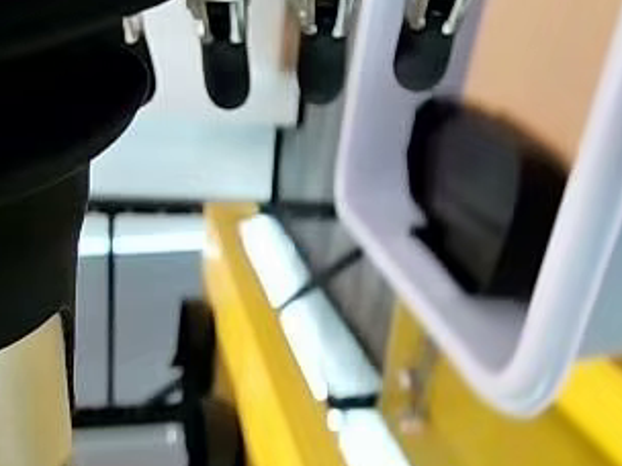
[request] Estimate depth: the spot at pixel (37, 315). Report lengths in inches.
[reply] It's roughly 2.8 inches from the lens.
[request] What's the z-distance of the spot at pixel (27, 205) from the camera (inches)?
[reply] The camera is 2.5 inches from the spot at pixel (27, 205).
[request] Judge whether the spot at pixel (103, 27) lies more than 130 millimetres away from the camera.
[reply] no
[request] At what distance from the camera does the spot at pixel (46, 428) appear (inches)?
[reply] Roughly 3.1 inches.
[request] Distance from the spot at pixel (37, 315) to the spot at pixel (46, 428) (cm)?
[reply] Somewhere around 1.7 centimetres.
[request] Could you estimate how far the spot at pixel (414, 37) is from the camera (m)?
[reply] I'd say 0.162 metres.
